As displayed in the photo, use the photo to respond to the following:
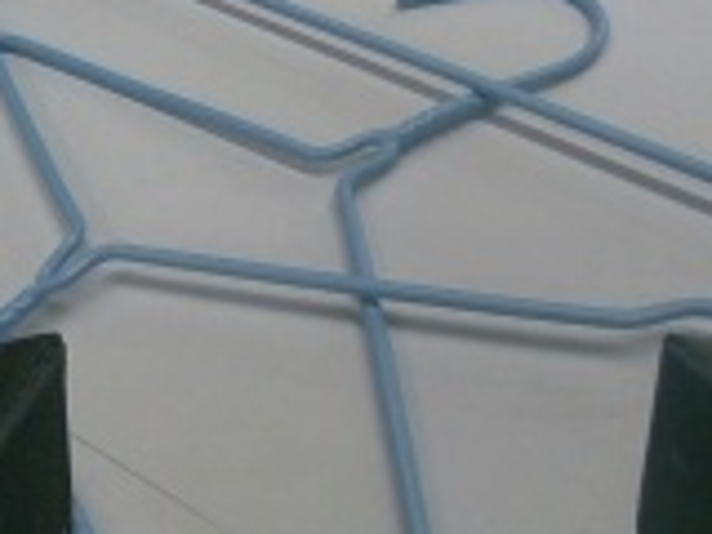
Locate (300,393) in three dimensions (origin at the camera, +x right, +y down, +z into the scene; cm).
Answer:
(-1.3, 2.9, 21.8)

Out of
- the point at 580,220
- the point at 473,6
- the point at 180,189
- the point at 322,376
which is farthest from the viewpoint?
the point at 473,6

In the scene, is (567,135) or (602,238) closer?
(602,238)

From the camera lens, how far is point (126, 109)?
0.29 meters

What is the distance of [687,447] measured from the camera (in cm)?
9.5

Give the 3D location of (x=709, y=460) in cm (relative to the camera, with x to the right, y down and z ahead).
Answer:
(3.2, 1.8, 9.1)

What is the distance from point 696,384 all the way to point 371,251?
0.15 metres

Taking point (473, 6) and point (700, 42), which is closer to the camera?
point (700, 42)

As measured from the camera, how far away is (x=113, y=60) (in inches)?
12.00

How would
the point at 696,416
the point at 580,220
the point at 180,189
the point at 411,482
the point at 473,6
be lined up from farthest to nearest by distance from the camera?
the point at 473,6
the point at 180,189
the point at 580,220
the point at 411,482
the point at 696,416

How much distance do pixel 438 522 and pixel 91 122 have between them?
163 millimetres

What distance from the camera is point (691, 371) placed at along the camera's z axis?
0.310 feet

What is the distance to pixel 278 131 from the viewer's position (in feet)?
0.90

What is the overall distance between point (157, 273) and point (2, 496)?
174 mm

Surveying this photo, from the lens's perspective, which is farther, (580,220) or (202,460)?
(580,220)

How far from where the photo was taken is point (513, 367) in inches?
8.60

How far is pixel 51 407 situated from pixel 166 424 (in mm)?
131

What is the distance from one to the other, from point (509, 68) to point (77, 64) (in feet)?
0.43

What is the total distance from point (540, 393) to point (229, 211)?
9.6 centimetres

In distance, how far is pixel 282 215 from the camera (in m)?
0.26

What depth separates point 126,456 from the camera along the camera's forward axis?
8.31 inches

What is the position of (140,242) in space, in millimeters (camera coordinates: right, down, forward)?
(-57, -6, 254)

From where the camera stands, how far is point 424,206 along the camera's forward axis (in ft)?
0.83
